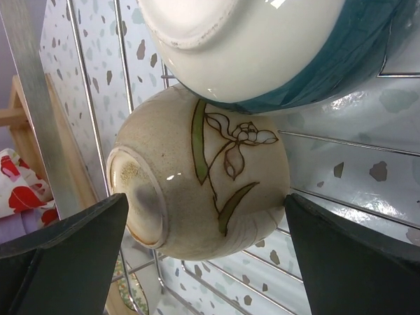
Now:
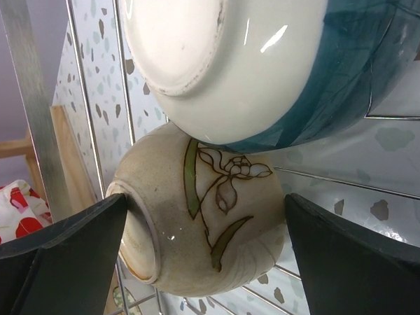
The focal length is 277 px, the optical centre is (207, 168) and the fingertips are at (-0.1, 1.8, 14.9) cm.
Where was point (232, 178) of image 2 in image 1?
[239, 144]
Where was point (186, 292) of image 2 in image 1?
[188, 255]
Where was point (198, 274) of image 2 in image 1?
[204, 238]
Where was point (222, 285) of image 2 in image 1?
[223, 249]
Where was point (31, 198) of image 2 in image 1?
[21, 168]
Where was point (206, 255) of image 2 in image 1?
[214, 220]
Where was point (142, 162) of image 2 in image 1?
[147, 127]
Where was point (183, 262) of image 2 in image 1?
[190, 226]
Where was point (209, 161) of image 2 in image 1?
[217, 126]
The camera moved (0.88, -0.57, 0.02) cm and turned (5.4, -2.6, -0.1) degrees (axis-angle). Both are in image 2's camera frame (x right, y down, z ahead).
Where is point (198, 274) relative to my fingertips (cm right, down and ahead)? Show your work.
Match in image 1: (204, 238)
Lens distortion: small
Corrected for the turn = (204, 238) rotated by (-5.4, 2.6, 0.1) degrees = (217, 267)
Parallax in x = 217 - 198 = 19 px
Pixels from centre = 217 - 207 = 10 px
Depth = (focal length · move right - pixels from centre · move ahead) / parallax = (277 · 0.88 - 10 · 0.02) / 19 = (243.76 - 0.2) / 19 = 243.56 / 19 = 12.8 cm
Right of the camera = (x - centre x) · depth / focal length = (198 - 207) · 12.8 / 277 = -0.4 cm
Down from the camera = (y - centre y) · depth / focal length = (274 - 168) · 12.8 / 277 = 4.9 cm
Offset = (right, down, depth) - fingertips = (-0.4, 4.9, 12.8) - (-0.1, 1.8, 14.9) = (-0.3, 3.1, -2.1) cm
Between the fingers? maybe
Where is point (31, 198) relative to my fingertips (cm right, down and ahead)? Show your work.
Match in image 1: (21, 168)
Lens distortion: small
Corrected for the turn = (21, 168) rotated by (-5.4, 2.6, 0.1) degrees = (38, 194)
Parallax in x = 38 - 31 = 7 px, too small to triangulate
Depth by eye ≈ 28.3 cm
Right of the camera ≈ -18.4 cm
Down from the camera ≈ 3.2 cm
Offset = (right, down, depth) - fingertips = (-18.4, 3.2, 28.3) - (-0.1, 1.8, 14.9) = (-18.3, 1.4, 13.4) cm
Between the fingers? no
